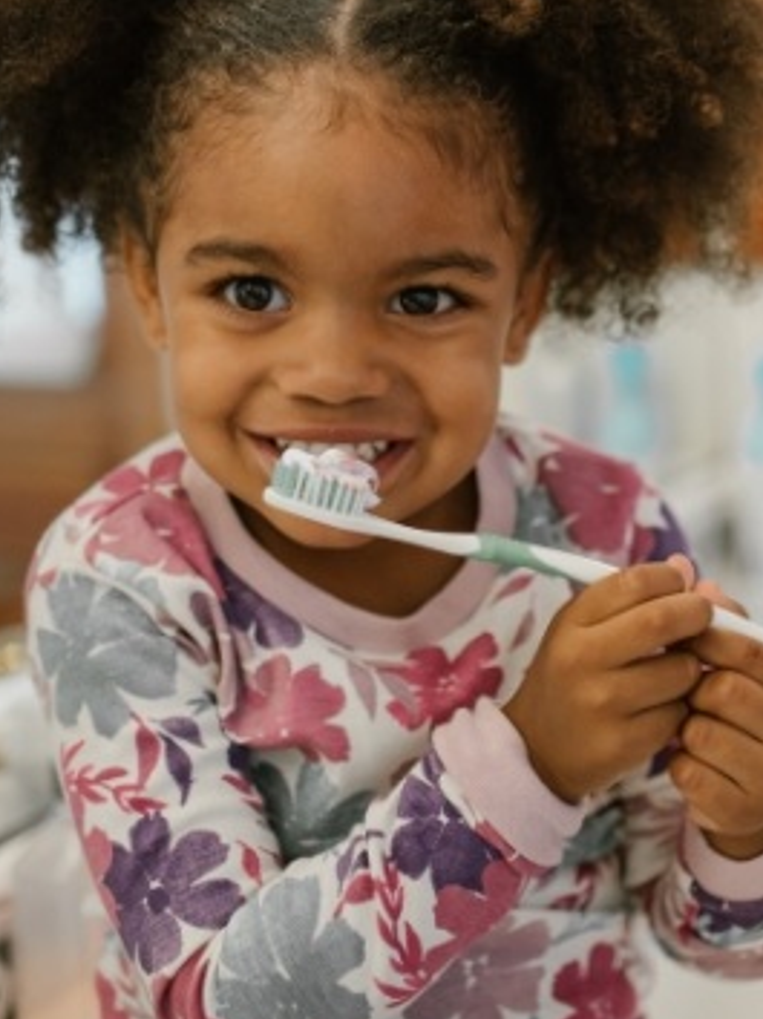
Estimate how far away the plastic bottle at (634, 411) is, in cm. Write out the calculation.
Opposite edges: (634, 339), (634, 462)
True size ≈ 9.7 cm
Size in the image = 462 - 339 = 123 px
Focal length ≈ 1670 px
Distance from the camera = focal length * true size / size in the image = 1670 * 9.7 / 123 = 131.7 cm
